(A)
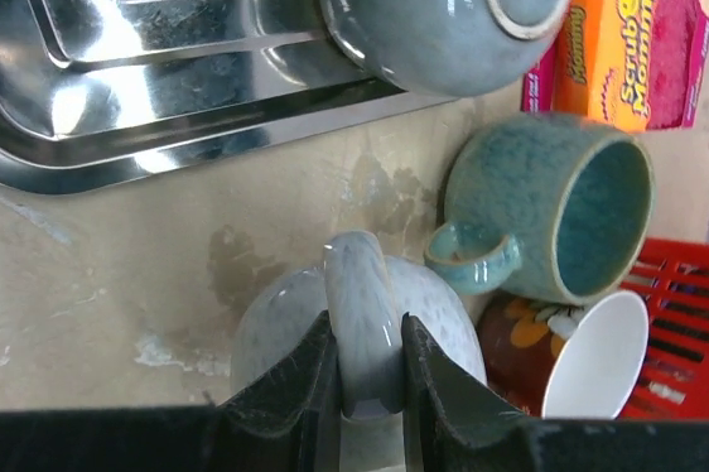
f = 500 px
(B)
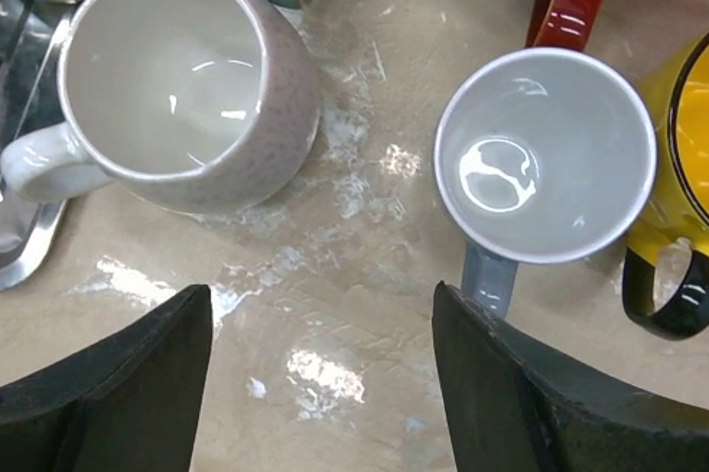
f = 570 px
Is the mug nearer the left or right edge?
left

